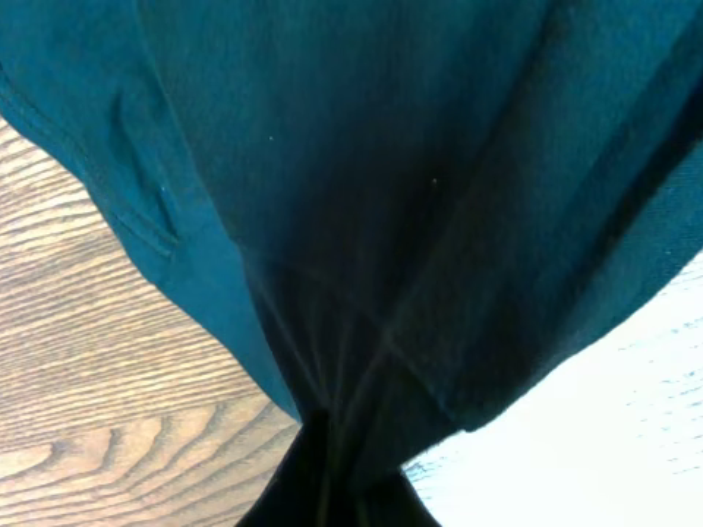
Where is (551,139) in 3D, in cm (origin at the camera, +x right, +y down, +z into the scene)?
(6.8, -4.2, 16.3)

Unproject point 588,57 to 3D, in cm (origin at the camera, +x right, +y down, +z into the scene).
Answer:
(7.7, -6.7, 15.4)

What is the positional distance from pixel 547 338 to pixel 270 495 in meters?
0.146

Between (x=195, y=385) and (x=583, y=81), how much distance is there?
200mm

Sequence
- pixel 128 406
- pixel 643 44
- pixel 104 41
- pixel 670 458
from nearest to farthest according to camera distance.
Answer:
pixel 643 44 < pixel 104 41 < pixel 670 458 < pixel 128 406

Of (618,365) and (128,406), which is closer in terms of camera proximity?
(618,365)

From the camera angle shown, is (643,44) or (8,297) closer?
(643,44)

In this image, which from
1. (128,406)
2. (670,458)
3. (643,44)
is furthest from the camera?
(128,406)

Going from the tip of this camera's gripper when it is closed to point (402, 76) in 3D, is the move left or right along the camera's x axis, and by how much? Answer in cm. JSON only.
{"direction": "right", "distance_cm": 2.0}

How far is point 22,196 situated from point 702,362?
0.285 metres

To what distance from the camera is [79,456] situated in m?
0.245

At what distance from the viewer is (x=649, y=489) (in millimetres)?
208

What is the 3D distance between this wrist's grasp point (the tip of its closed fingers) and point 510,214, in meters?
0.109

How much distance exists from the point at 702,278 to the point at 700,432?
0.226 feet

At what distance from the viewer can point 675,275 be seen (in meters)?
0.175

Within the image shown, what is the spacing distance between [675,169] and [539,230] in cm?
4.8

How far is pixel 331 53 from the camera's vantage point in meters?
0.167

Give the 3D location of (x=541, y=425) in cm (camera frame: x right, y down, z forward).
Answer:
(8.1, 6.9, 20.4)

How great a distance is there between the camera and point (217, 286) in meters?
0.201

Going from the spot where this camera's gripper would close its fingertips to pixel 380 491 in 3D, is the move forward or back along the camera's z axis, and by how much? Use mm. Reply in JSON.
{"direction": "back", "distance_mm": 33}

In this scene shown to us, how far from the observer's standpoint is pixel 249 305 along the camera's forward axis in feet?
0.659

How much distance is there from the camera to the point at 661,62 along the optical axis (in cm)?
15.4

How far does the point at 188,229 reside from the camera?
0.195 metres

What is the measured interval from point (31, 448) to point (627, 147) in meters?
0.310

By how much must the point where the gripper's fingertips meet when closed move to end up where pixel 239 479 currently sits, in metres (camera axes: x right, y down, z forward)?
(-0.054, 0.074, 0.141)

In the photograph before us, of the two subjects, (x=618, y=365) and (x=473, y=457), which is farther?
(x=473, y=457)

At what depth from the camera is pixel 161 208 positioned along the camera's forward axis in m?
0.193
